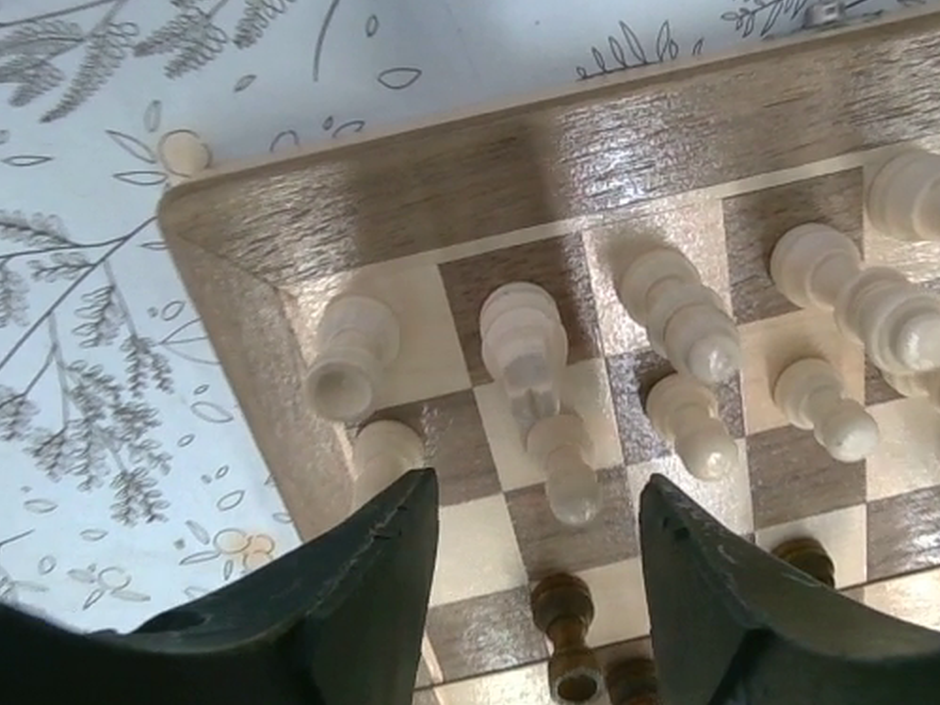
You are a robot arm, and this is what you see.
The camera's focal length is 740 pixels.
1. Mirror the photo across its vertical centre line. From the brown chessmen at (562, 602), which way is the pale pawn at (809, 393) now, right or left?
left
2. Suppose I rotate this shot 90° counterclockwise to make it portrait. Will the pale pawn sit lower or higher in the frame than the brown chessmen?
higher
